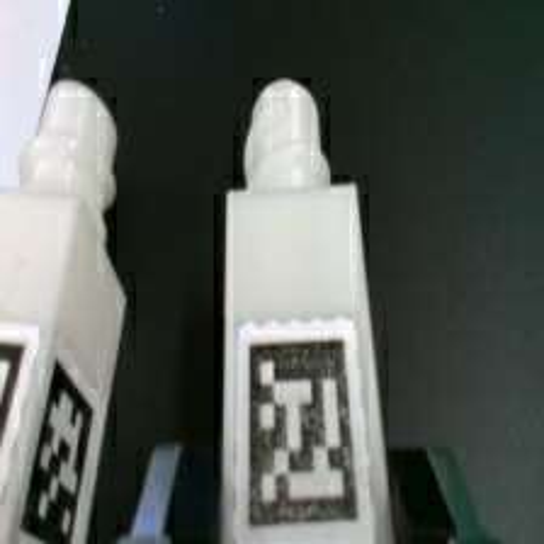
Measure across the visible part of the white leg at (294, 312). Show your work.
True size ~ 3.0 cm
Edge pixels: (224, 312), (367, 312)
Size in pixels = 367 - 224 = 143 px
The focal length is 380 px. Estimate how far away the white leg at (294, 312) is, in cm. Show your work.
Distance from the camera = focal length * true size / size in pixels = 380 * 3.0 / 143 = 8.0 cm
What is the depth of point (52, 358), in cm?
7.9
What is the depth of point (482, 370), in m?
0.109
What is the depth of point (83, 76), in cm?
14.2
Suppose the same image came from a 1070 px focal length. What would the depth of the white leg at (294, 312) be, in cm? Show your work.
Distance from the camera = focal length * true size / size in pixels = 1070 * 3.0 / 143 = 22.4 cm
